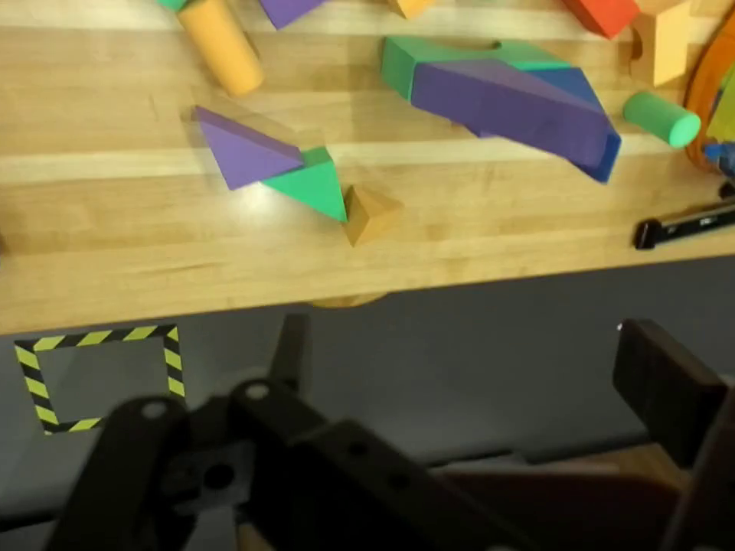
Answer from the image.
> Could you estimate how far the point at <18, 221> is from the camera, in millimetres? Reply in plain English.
The point at <18, 221> appears at a camera distance of 508 mm.
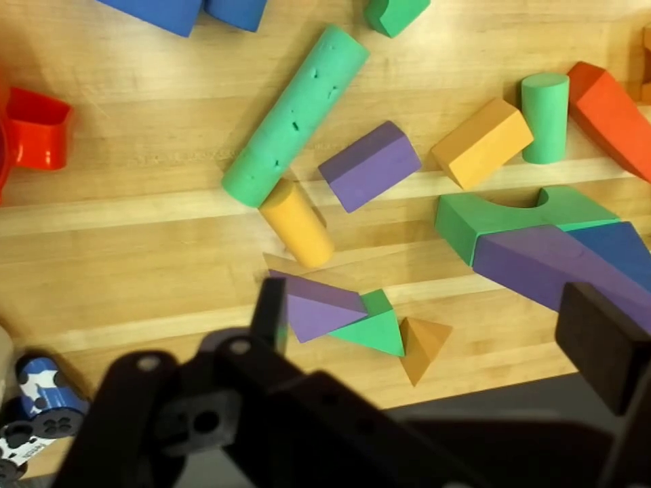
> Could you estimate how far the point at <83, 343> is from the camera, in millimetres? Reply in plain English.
The point at <83, 343> appears at a camera distance of 472 mm.
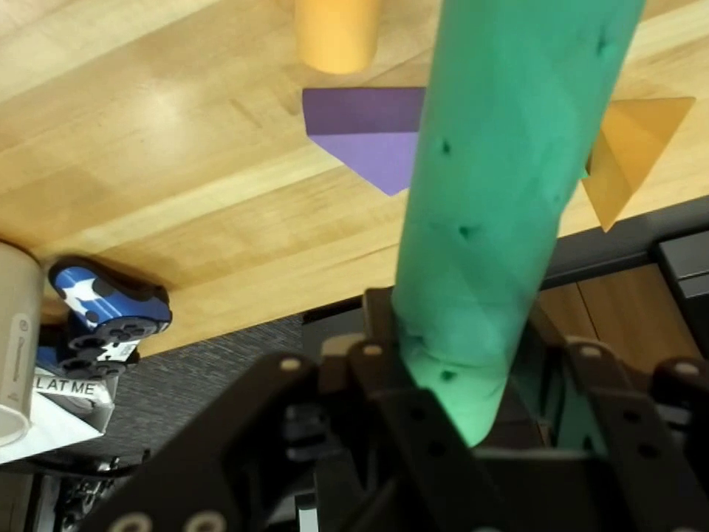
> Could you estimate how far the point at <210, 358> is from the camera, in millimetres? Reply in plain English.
The point at <210, 358> appears at a camera distance of 2982 mm.
